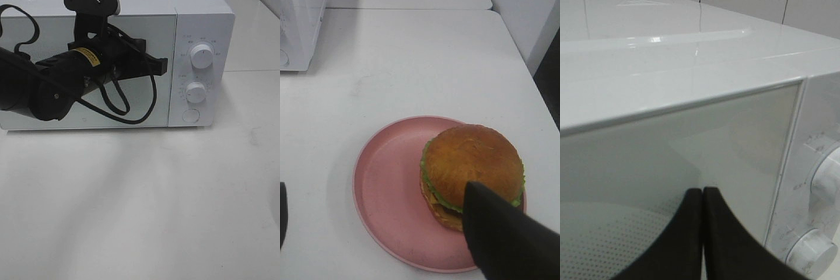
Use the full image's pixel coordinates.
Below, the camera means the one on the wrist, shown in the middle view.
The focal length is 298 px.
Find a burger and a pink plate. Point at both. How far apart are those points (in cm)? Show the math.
Burger: at (472, 163), depth ≈ 30.3 cm
Pink plate: at (388, 196), depth ≈ 37.7 cm
Difference across the image ≈ 9.7 cm
Depth difference = 37.7 − 30.3 = 7.4 cm
Total distance = √(difference across the image² + depth difference²) = √(9.7² + 7.4²) = 12.2 cm
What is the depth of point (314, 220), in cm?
36.3
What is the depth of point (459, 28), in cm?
63.7
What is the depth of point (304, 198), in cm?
38.3
